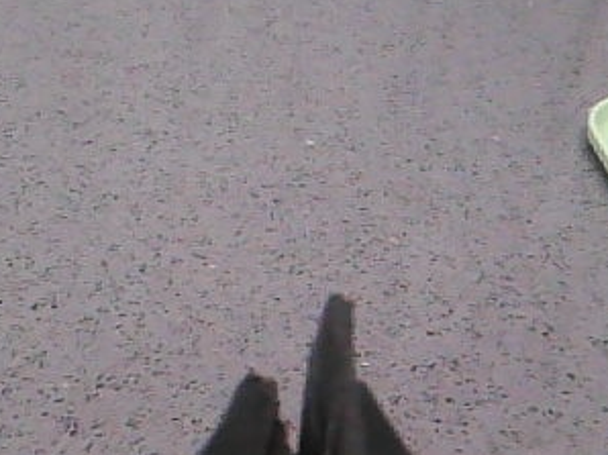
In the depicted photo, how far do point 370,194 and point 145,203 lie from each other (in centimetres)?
10.1

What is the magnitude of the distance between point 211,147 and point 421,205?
10.5 cm

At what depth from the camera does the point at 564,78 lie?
1.828 feet

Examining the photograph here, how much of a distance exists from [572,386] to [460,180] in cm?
13.4

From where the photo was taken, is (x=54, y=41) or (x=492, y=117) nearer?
(x=492, y=117)

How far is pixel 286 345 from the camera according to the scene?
14.72 inches

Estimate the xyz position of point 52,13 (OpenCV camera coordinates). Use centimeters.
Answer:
(-14.6, -12.4, 58.3)

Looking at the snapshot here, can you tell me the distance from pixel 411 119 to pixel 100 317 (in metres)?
0.207

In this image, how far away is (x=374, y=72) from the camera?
1.806 feet

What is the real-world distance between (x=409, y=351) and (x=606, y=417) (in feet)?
0.241

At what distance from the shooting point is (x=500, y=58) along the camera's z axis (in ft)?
1.880

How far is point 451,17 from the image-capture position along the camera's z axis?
614mm

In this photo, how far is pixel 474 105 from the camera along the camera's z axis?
528 mm

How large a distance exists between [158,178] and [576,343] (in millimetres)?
198

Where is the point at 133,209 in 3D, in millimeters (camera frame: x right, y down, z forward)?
(-74, -8, 437)

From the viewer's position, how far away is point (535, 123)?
1.693ft

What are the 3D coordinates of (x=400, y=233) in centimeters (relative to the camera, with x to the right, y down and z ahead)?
(4.2, 0.3, 43.2)

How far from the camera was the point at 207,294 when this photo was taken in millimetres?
394

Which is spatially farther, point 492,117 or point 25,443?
point 492,117

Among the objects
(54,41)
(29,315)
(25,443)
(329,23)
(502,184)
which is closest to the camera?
(25,443)

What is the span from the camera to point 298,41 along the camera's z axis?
0.574 meters

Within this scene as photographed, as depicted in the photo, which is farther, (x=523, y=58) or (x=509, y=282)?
(x=523, y=58)

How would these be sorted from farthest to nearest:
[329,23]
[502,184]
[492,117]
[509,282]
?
1. [329,23]
2. [492,117]
3. [502,184]
4. [509,282]
